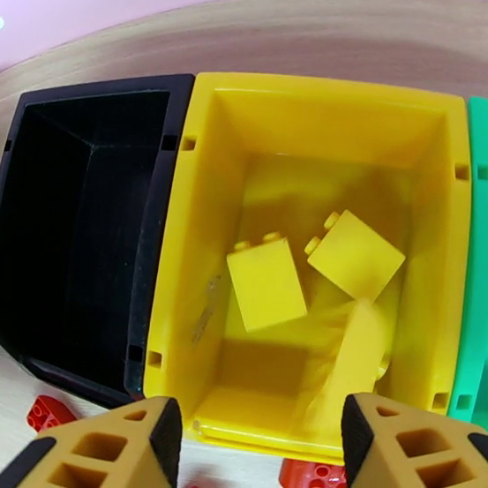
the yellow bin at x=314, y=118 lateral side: right
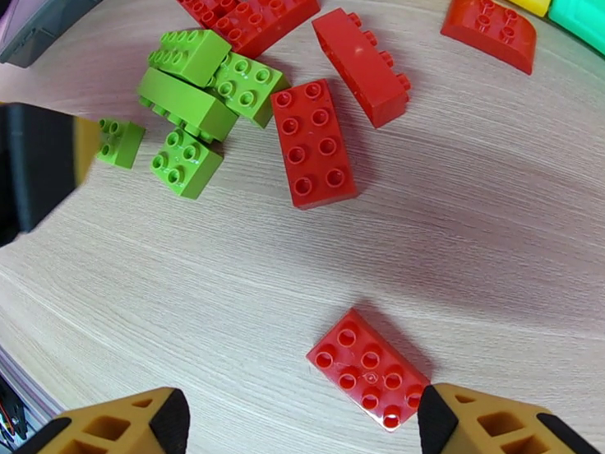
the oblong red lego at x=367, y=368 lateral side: right
